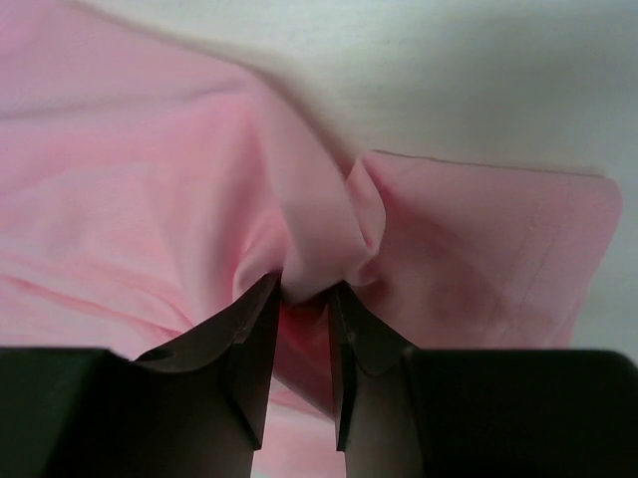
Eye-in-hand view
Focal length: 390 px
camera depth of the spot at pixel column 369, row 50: 106 mm
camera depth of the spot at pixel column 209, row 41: 116 mm
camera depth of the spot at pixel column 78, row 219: 163 mm
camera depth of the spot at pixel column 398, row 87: 109 mm
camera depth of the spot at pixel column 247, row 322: 97 mm
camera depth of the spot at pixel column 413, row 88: 109 mm
